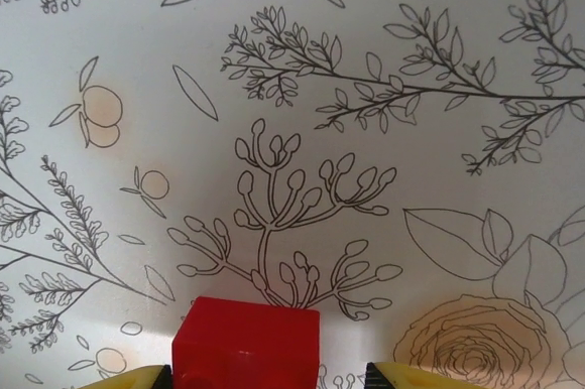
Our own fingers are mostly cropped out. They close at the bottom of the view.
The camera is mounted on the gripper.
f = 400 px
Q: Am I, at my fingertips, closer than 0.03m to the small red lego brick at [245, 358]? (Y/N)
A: Y
